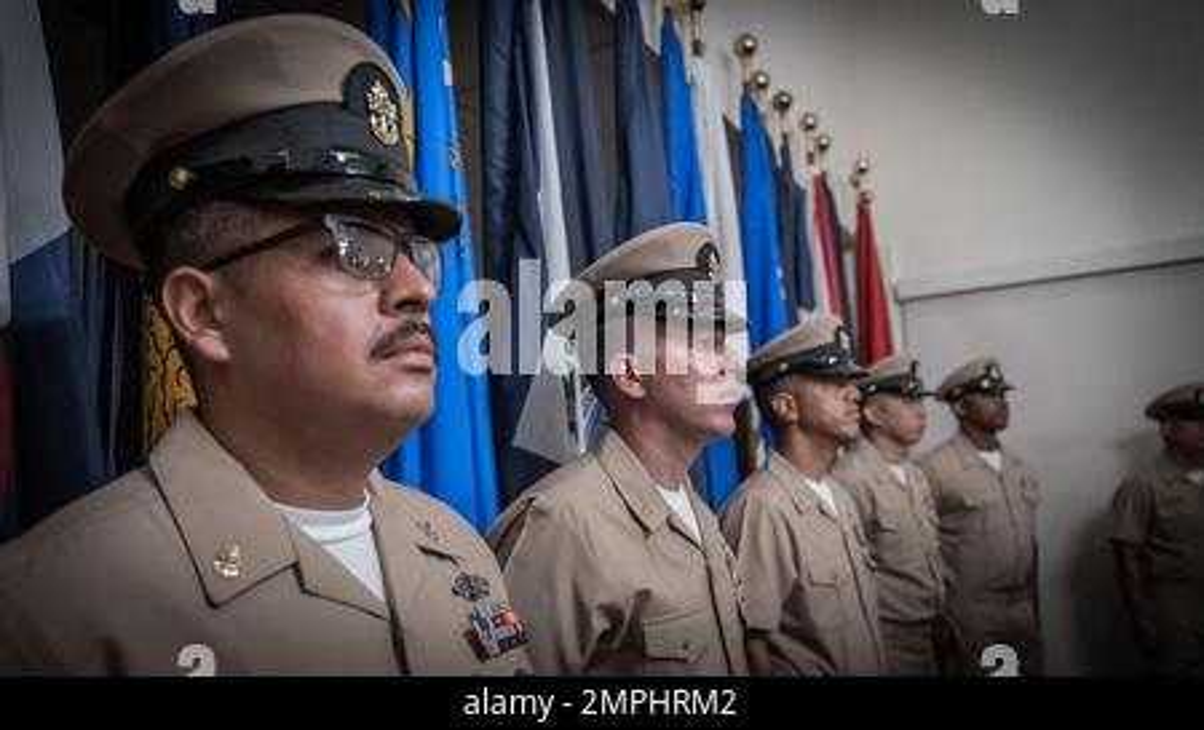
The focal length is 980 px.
[request] what is distance between the flag at (694, 212) and the khaki uniform shirt at (619, 573)
Give it in meters.
[reply] ~0.95 metres
[request] What depth does the camera see the khaki uniform shirt at (619, 573) at, in meters?
[reply] ~1.41 metres
[request] Compute the depth of the navy chief in khaki uniform at (635, 485) in camera coordinates. Give it in meters.
[reply] ~1.54 metres
[request] Looking at this photo, what's the depth of the flag at (694, 212), in meters?
[reply] ~2.10 metres
[request] I want the one farther from the camera, the point at (985, 231) or the point at (167, 517).
[reply] The point at (985, 231)
[request] Compute the depth of the point at (418, 236) in camera coordinates. Give it in meters.
[reply] ~1.13 metres
[request] How far is the point at (228, 223) to the navy chief in khaki uniform at (635, 485), in meters?
[reply] ~0.75 metres
[request] How far are the point at (418, 236) and the point at (167, 517) from each other, in meters?
[reply] ~0.40 metres
